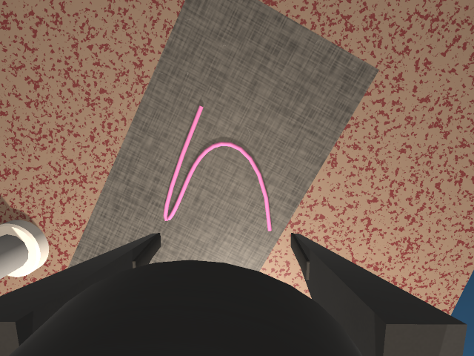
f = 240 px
the spot at pixel [215, 123] along-axis offset from the fingertips: 21.8 centimetres
the spot at pixel [193, 14] along-axis offset from the fingertips: 21.6 centimetres
the spot at pixel [271, 157] along-axis offset from the fingertips: 21.8 centimetres
the spot at pixel [215, 123] lateral displacement from the jaws: left: 2.8 centimetres
the spot at pixel [193, 14] lateral offset from the jaws: left: 5.6 centimetres
the spot at pixel [271, 157] sideways correction: right: 5.6 centimetres
Gripper-view vertical move to the spot at pixel [271, 157]: up
